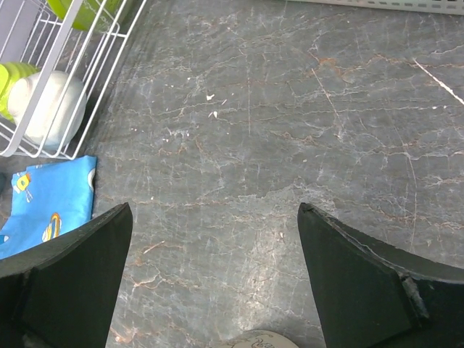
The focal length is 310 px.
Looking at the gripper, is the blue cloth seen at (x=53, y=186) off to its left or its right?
left
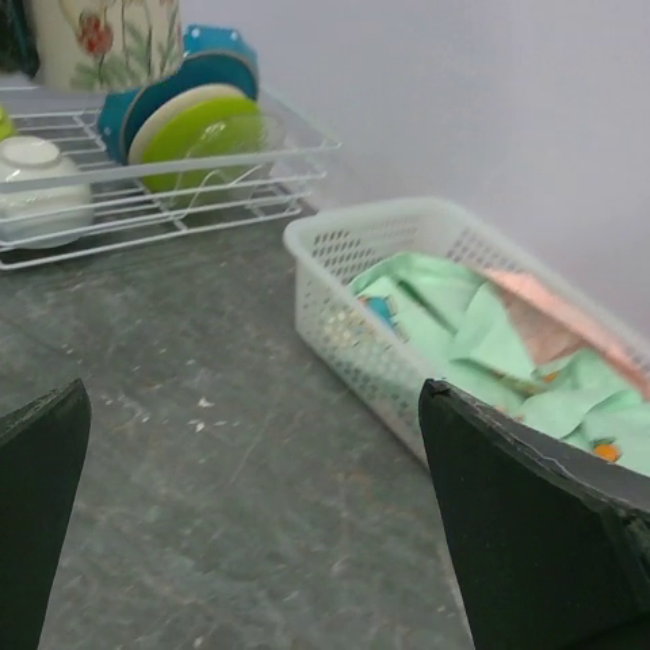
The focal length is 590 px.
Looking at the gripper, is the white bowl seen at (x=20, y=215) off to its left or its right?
left
